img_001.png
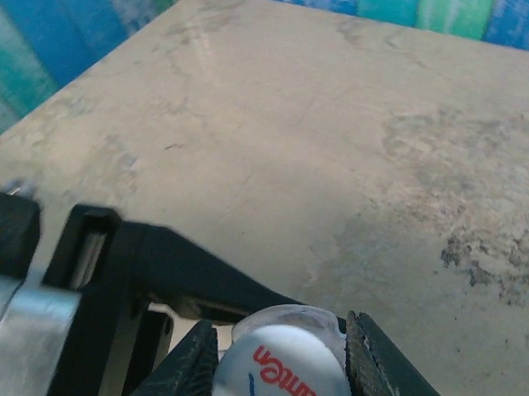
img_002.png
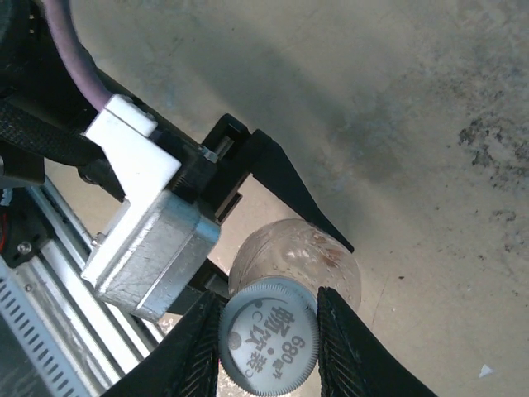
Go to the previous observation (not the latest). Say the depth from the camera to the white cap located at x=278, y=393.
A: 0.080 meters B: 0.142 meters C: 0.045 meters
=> A
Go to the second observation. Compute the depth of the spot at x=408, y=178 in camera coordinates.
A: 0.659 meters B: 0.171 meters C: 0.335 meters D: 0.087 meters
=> C
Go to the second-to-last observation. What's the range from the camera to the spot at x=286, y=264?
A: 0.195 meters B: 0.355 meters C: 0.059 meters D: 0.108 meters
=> B
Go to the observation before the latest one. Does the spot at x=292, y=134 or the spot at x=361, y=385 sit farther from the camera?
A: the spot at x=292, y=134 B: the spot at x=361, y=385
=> A
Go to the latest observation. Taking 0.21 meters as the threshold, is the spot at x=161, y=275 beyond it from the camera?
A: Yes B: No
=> B
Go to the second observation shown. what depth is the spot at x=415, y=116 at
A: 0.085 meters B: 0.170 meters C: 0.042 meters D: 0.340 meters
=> D
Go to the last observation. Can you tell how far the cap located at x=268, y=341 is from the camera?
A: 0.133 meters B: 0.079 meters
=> B
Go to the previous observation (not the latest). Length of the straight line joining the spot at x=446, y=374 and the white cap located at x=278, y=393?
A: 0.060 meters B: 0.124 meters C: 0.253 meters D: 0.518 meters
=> C
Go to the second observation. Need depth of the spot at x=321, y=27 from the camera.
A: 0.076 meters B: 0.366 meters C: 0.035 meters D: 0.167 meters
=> B
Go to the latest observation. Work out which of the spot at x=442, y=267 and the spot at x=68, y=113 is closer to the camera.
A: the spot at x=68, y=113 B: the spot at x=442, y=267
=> A
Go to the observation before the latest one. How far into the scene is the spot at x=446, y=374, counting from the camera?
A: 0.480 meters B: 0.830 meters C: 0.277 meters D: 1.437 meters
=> C
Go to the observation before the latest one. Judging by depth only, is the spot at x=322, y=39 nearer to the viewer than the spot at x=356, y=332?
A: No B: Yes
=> A
